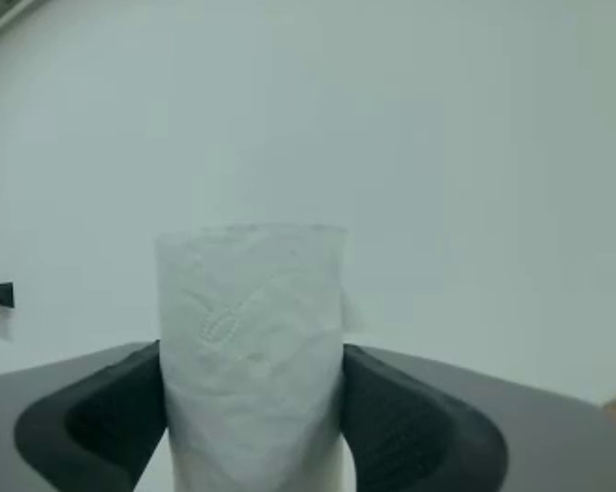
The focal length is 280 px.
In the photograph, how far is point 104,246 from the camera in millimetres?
661

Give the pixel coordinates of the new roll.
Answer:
(249,381)

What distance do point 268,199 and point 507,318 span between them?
0.607 m

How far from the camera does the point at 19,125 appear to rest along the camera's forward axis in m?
0.698

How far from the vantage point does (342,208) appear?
60.6cm

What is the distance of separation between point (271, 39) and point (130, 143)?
1.596 feet

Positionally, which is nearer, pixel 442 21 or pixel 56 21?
pixel 442 21

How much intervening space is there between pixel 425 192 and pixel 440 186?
37 millimetres

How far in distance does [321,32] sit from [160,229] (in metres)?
0.660

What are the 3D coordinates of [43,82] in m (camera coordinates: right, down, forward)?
(-1.023, -0.617, 0.686)

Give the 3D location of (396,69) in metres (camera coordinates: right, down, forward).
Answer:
(0.224, -0.413, 0.589)

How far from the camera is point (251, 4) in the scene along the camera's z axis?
0.613m

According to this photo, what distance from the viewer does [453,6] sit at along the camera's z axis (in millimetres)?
570

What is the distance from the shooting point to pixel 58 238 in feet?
2.222

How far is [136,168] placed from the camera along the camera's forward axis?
0.647m

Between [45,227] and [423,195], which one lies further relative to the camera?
[45,227]

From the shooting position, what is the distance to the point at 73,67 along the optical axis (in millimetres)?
670
